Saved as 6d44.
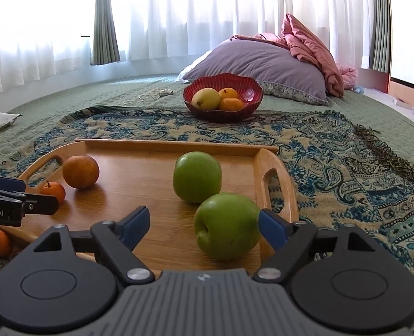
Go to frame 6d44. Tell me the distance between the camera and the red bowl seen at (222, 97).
582 millimeters
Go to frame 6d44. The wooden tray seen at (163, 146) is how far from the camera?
368 millimeters
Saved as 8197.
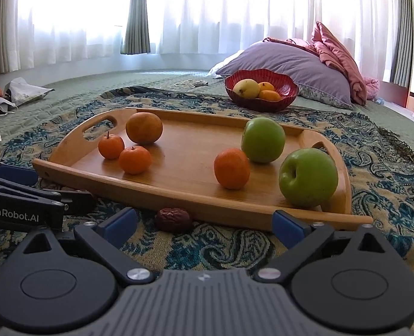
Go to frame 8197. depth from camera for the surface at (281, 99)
544 millimeters
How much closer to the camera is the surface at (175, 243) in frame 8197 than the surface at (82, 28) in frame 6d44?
1146 millimeters
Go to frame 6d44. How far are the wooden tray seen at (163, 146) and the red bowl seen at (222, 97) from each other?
289 millimeters
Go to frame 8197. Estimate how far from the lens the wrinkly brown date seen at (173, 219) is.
175 millimeters
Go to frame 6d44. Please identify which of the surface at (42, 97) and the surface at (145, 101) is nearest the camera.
the surface at (145, 101)
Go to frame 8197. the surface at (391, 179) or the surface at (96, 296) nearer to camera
the surface at (96, 296)
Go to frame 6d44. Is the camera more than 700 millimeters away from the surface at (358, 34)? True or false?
true
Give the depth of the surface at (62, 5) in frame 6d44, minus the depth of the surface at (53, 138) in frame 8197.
681 millimeters
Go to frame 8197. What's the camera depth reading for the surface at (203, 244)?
167 millimeters
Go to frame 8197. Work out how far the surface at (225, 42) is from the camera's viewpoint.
1538 millimeters
